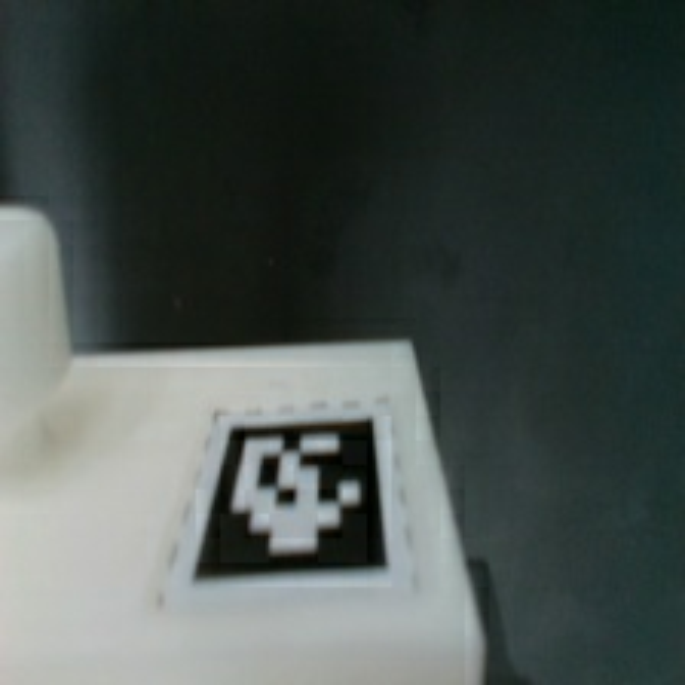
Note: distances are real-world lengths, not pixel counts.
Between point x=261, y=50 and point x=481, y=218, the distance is 6 centimetres.
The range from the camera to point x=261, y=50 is 12 centimetres.
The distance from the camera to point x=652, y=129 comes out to 13 centimetres.
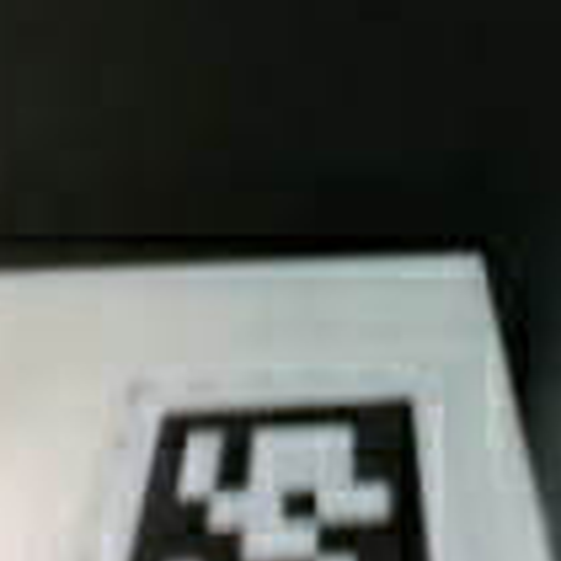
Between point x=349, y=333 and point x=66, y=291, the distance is 3 centimetres.
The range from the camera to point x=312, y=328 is 9 centimetres.
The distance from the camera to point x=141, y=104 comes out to 9 centimetres.
